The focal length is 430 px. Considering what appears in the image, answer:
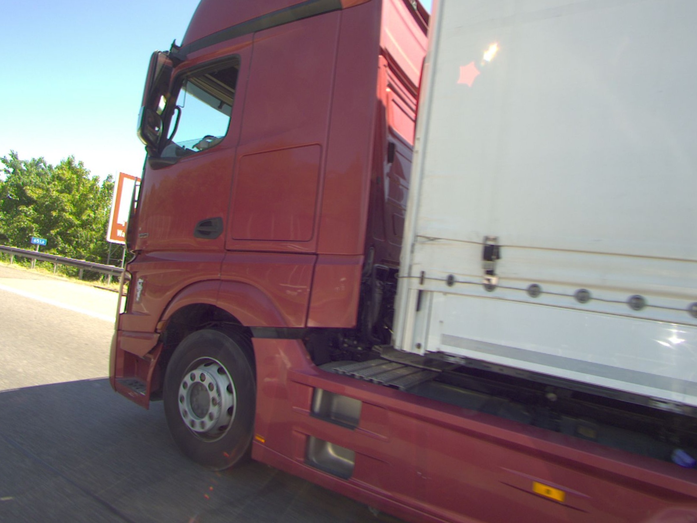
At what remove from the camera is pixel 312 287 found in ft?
8.61

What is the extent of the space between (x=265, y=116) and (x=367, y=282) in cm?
150

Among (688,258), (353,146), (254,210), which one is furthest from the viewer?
(254,210)

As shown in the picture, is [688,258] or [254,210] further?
[254,210]

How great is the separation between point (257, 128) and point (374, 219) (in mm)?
1330

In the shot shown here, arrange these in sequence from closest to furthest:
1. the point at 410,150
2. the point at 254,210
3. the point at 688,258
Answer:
1. the point at 688,258
2. the point at 410,150
3. the point at 254,210

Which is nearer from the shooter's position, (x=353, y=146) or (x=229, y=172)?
(x=353, y=146)

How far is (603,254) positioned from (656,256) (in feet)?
0.60

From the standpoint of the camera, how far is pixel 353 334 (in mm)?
2426

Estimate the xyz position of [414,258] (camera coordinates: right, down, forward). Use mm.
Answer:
(347, -15, 2299)

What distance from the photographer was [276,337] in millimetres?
2887

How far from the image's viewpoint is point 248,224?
294cm

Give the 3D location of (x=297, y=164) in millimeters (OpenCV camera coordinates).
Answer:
(-326, -598, 2768)

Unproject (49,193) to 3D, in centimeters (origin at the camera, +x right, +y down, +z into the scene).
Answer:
(-1783, -391, 2547)

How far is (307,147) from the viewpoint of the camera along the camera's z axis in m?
2.74

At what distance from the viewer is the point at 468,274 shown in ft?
7.15

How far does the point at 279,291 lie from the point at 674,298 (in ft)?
6.58

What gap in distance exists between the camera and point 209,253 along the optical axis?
3275 mm

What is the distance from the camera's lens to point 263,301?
9.20ft

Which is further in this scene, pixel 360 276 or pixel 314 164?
pixel 314 164

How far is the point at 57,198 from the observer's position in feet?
84.9

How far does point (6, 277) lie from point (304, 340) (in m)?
14.8

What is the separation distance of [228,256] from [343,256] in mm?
972
